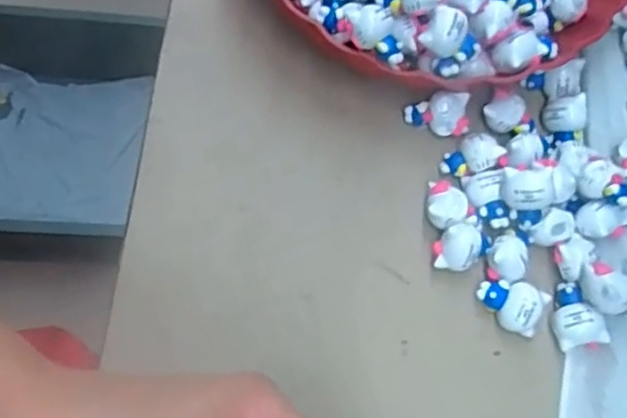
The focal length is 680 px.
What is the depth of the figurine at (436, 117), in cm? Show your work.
Edges: (403, 119), (469, 119)
True size ≈ 3.8 cm
Apparent size = 469 − 403 = 66 px
Depth = focal length × true size / apparent size = 680 × 3.8 / 66 = 39.2 cm
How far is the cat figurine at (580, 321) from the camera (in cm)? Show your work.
Edges: (566, 282), (566, 352)
True size ≈ 3.6 cm
Apparent size = 352 − 282 = 70 px
Depth = focal length × true size / apparent size = 680 × 3.6 / 70 = 35.0 cm
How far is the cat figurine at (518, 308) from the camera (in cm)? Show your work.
Edges: (479, 286), (541, 318)
True size ≈ 3.7 cm
Apparent size = √((541 − 479)² + (318 − 286)²) = 70 px
Depth = focal length × true size / apparent size = 680 × 3.7 / 70 = 35.9 cm
